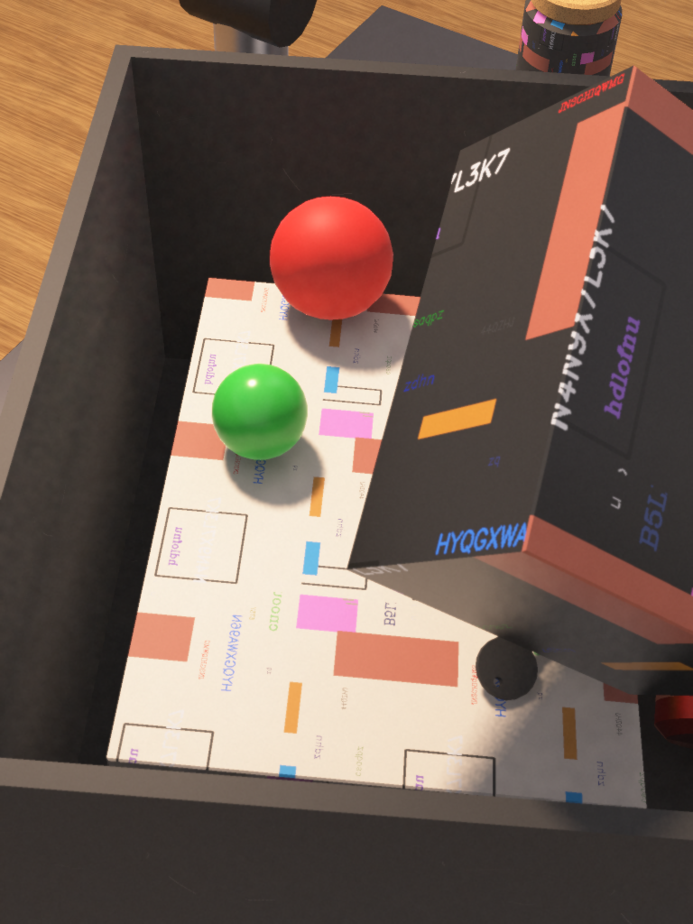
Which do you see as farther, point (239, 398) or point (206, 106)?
point (206, 106)

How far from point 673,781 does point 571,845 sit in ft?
0.848

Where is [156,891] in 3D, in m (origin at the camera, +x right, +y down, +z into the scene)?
(-0.068, 0.154, 0.490)

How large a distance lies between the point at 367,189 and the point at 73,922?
0.402m

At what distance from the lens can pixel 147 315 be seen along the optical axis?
0.775 metres

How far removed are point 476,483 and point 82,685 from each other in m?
0.312

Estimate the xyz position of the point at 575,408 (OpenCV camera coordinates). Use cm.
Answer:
(7.0, -1.6, 41.8)

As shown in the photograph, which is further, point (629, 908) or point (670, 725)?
point (670, 725)

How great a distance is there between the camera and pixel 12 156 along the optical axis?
1.920 metres

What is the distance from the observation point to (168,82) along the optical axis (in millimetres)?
688

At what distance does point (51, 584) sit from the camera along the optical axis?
0.592 m

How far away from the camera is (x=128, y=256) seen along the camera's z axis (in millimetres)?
709

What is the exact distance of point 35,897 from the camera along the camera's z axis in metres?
0.504

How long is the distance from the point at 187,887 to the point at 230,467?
0.641ft

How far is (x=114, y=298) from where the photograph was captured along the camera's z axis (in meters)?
0.680

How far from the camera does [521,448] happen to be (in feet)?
1.379

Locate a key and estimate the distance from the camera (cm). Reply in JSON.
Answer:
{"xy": [506, 669], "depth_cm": 53.9}

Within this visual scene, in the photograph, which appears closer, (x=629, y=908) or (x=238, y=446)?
(x=629, y=908)
